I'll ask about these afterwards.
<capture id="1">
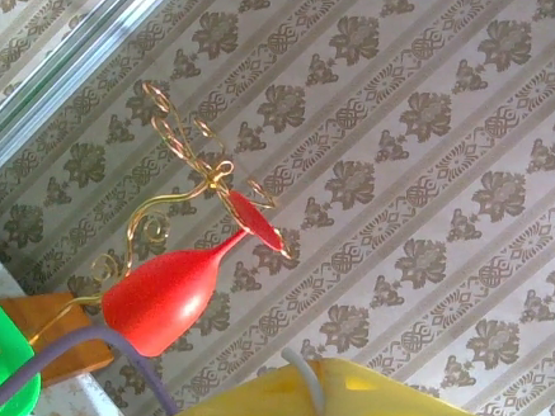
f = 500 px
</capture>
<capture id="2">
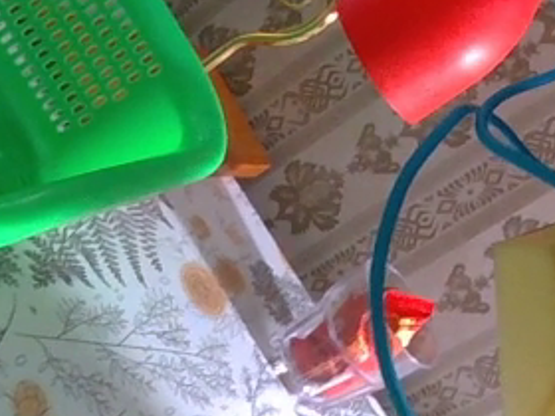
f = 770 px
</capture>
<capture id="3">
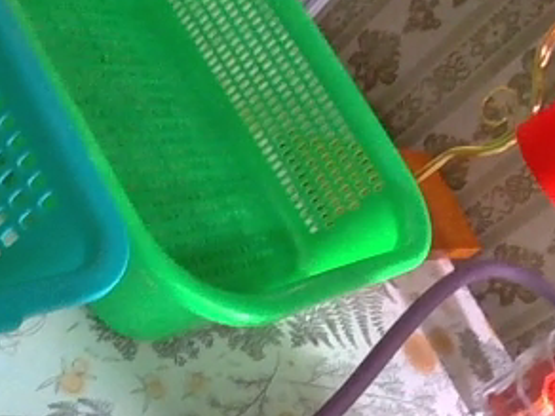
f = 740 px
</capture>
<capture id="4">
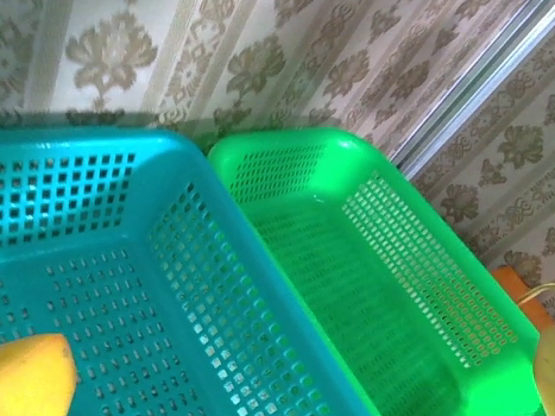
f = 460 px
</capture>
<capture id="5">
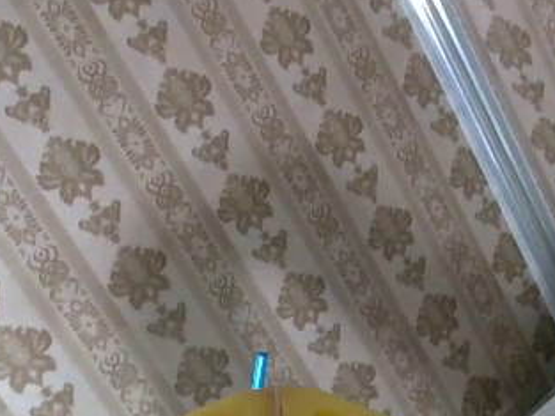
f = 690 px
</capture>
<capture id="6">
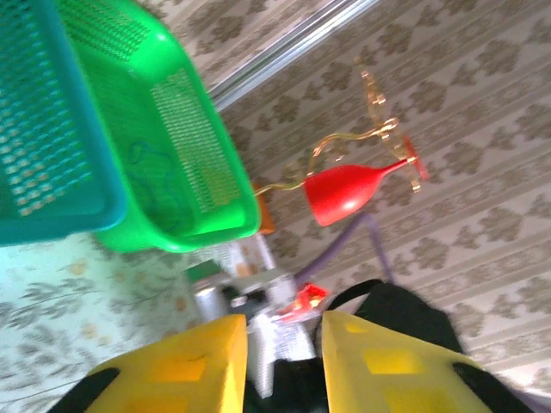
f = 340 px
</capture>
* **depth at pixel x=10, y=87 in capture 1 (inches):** 28.0
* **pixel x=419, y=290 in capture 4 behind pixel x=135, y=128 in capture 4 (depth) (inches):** 6.5
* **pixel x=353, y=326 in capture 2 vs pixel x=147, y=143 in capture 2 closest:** pixel x=147, y=143 in capture 2
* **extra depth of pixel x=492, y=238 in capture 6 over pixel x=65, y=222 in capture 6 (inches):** 15.7
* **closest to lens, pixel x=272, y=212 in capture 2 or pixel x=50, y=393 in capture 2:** pixel x=50, y=393 in capture 2
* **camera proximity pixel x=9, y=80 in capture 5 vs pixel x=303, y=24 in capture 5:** pixel x=9, y=80 in capture 5
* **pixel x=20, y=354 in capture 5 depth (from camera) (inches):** 27.5
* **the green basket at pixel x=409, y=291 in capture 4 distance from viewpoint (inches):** 21.8
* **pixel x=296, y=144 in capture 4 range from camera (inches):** 20.0
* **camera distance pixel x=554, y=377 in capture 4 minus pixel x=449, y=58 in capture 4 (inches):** -21.4
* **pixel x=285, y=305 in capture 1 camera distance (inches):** 27.0
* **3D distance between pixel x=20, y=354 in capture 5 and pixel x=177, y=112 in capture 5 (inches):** 11.6
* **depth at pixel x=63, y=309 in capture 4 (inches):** 14.3
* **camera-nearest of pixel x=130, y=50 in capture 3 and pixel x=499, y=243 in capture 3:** pixel x=130, y=50 in capture 3
